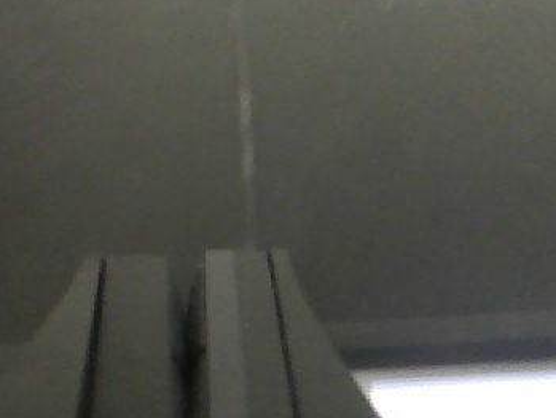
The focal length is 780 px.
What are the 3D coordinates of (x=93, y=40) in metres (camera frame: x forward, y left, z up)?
(0.417, 0.101, 0.092)

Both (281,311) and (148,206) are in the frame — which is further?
(148,206)

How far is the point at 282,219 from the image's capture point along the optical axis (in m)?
0.31

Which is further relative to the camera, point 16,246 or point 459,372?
point 16,246

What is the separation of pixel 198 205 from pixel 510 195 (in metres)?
0.12

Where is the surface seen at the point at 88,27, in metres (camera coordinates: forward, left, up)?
(0.427, 0.107, 0.102)

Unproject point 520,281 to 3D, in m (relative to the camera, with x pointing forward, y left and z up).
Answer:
(0.284, -0.081, -0.023)

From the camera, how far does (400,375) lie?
266mm

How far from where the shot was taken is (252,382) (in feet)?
0.30

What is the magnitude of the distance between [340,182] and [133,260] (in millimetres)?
214

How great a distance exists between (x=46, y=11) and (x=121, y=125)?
0.13 m

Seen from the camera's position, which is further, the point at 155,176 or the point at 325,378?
the point at 155,176

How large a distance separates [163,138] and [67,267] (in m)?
0.08

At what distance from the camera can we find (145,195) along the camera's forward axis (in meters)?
0.32

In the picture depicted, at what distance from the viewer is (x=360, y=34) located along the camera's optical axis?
40.5cm

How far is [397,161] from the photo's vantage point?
1.084ft

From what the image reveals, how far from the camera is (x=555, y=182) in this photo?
31.8 cm

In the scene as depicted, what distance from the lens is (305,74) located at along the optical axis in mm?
380

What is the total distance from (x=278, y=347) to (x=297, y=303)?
11 mm

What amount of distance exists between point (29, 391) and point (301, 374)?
3.0cm

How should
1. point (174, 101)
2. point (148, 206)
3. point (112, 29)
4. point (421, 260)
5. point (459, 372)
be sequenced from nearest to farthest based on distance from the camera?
1. point (459, 372)
2. point (421, 260)
3. point (148, 206)
4. point (174, 101)
5. point (112, 29)

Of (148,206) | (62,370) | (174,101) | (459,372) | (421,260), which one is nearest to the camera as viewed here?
(62,370)

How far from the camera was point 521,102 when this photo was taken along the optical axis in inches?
13.99
